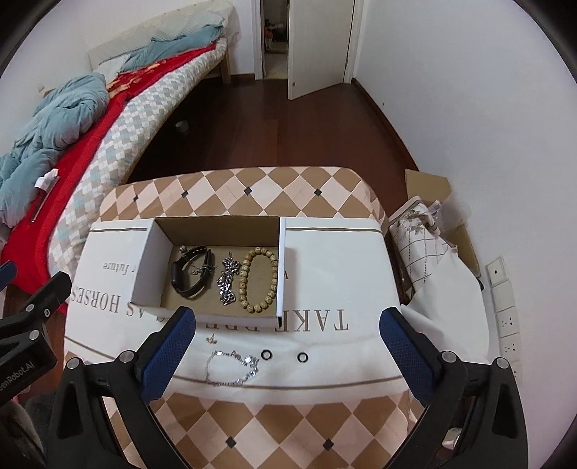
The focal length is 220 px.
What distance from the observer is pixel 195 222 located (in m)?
0.27

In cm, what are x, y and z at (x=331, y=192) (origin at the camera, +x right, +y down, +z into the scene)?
(7.9, -9.3, 38.0)

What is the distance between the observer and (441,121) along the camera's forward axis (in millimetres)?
707

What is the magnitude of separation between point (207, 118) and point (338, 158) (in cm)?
97.4

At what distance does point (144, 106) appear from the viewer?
0.58 meters

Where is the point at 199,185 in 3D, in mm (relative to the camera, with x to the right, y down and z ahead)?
(-164, -112, 386)

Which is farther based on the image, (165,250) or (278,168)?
(278,168)

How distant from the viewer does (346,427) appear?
0.664 feet

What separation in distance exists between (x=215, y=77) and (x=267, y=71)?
1.889 feet

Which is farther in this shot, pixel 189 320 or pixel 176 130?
pixel 176 130

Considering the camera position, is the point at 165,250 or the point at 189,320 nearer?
the point at 189,320

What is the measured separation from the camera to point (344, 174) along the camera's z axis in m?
0.41

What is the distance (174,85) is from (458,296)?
1375mm

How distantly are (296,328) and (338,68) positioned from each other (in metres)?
2.19

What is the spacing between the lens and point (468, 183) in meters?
0.62

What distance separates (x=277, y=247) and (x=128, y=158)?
54.3 centimetres

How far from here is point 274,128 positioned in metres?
1.24

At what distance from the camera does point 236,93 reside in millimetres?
1533

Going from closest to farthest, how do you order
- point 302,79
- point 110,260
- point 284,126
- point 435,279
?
1. point 110,260
2. point 435,279
3. point 284,126
4. point 302,79

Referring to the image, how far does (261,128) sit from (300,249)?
117.8 cm

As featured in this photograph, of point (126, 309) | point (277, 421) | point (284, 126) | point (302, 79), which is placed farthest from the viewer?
point (302, 79)

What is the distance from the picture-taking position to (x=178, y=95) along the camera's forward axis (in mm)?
734

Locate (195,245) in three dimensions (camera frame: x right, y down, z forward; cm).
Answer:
(-14.0, 0.1, 32.1)
